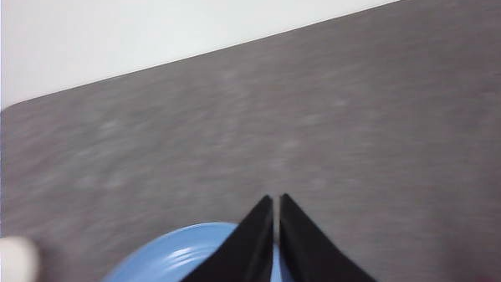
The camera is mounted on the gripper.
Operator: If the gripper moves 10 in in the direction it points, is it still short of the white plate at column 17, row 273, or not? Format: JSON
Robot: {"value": false}
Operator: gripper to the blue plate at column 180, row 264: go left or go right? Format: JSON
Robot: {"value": "left"}
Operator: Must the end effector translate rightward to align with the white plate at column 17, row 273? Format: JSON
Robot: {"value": false}
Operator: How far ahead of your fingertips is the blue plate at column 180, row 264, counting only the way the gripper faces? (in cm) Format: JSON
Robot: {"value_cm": 17.9}
